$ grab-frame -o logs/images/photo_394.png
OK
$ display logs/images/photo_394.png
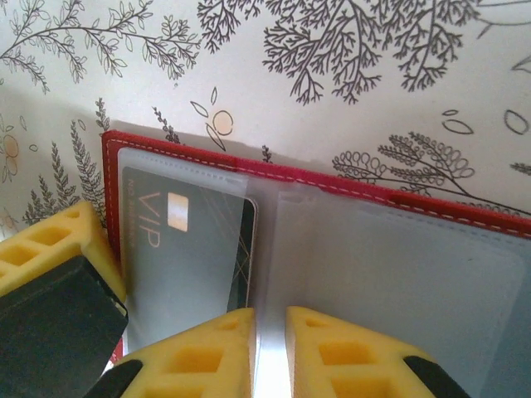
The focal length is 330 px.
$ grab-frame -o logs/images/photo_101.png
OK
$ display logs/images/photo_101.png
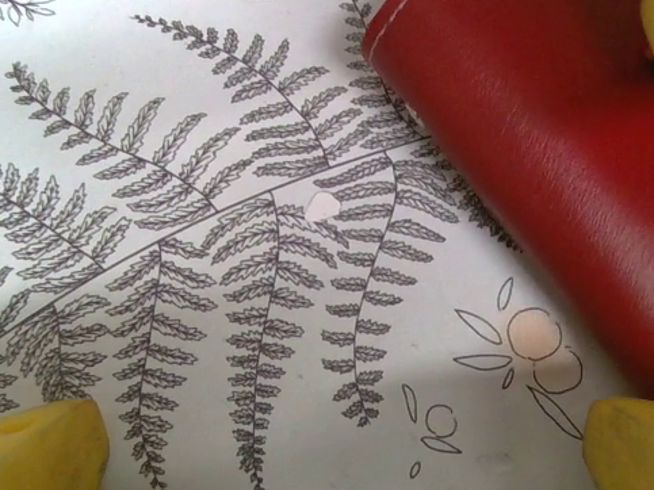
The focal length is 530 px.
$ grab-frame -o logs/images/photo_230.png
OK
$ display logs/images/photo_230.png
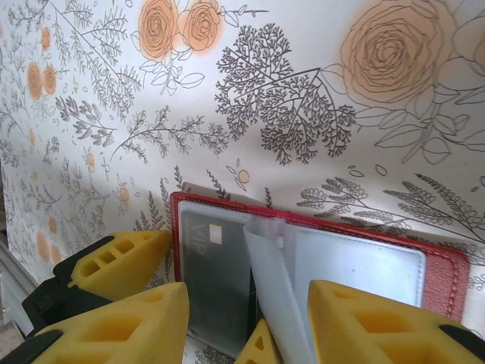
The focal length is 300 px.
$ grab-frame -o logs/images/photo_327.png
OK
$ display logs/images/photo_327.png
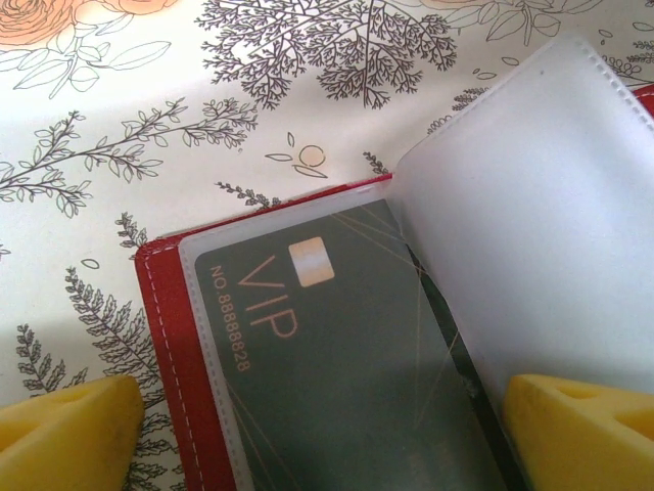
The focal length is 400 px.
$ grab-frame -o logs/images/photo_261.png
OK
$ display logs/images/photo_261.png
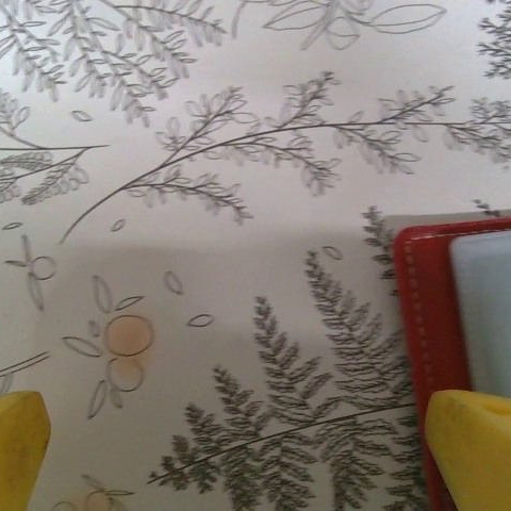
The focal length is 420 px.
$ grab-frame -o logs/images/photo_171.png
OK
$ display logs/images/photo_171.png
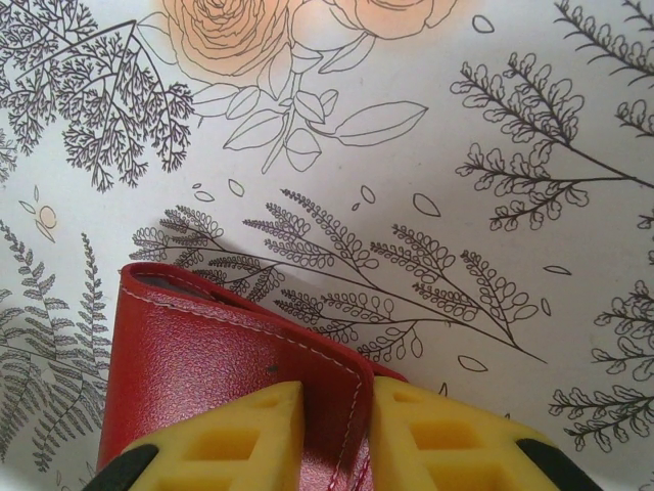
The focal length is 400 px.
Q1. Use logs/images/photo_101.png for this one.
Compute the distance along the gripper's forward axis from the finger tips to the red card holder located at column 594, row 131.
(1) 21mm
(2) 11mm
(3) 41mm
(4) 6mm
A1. 1

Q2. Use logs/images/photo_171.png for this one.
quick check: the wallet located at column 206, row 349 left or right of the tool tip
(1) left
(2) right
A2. 1

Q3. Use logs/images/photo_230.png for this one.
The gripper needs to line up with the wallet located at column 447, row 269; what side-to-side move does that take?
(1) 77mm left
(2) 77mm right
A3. 2

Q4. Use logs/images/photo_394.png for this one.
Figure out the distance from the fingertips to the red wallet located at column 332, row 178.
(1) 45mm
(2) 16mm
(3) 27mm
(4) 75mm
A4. 1

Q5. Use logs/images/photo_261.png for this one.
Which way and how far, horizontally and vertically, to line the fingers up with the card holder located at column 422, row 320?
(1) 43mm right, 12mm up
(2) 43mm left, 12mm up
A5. 1

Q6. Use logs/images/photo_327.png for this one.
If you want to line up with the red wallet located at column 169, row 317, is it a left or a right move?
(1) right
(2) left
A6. 2

